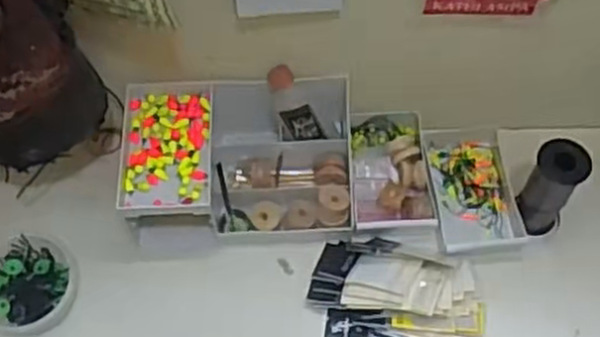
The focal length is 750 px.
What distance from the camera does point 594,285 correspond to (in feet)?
2.476

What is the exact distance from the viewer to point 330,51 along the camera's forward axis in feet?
2.462

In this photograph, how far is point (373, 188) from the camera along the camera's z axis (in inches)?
31.14

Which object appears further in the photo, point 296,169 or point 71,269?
point 296,169

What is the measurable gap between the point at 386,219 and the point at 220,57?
0.241 m

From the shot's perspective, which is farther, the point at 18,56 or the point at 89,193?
the point at 89,193

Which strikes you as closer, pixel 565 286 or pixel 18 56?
pixel 18 56

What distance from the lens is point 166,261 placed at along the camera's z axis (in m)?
0.790

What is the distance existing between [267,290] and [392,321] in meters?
0.131

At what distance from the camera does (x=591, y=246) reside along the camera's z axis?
0.777 meters

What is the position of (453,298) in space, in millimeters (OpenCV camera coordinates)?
(146, 124, 721)

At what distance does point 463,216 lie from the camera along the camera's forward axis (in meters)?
0.802

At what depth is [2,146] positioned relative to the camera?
67.6cm

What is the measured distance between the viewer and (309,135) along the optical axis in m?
0.788

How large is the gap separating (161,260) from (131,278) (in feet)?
0.117

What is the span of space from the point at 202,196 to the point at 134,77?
13.8cm

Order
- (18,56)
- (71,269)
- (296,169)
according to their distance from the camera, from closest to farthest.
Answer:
(18,56), (71,269), (296,169)

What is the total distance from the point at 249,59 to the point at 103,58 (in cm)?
14.3

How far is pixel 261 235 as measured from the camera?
79.4 centimetres

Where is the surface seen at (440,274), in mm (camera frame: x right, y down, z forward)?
(136, 102, 728)

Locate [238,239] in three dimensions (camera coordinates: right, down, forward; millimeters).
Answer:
(-65, 75, 795)

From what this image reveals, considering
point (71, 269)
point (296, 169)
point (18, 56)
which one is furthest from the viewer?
point (296, 169)

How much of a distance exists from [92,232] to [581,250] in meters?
0.510
